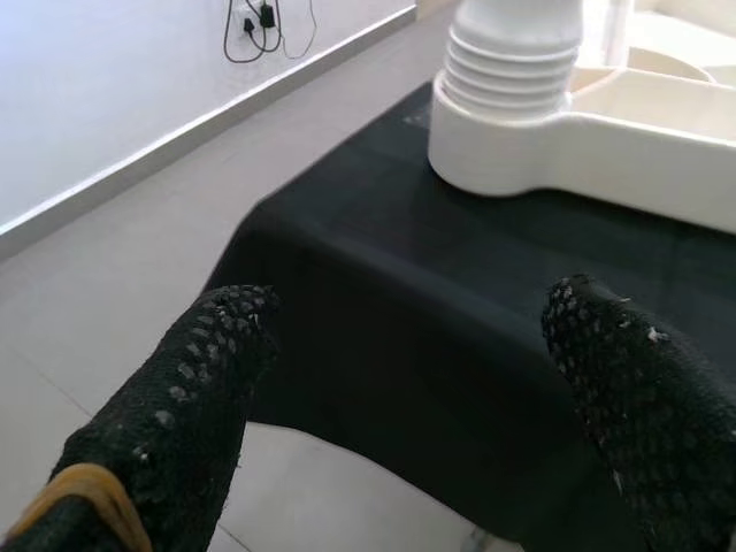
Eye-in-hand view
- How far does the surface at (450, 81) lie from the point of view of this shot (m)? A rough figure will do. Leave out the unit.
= 0.24
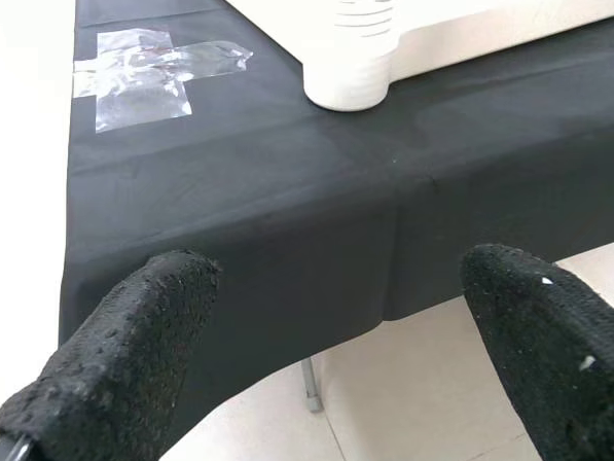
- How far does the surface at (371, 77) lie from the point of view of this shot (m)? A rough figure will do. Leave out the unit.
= 0.27
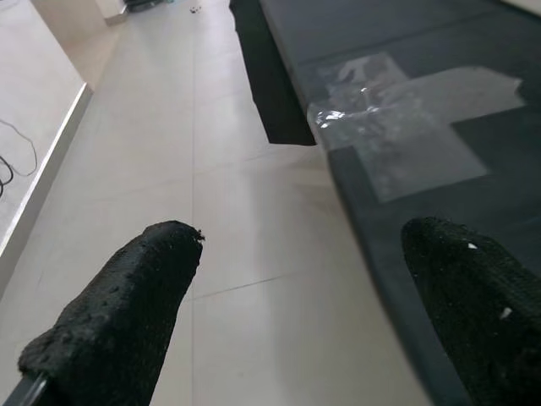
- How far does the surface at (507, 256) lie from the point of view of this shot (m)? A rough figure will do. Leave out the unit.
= 0.07
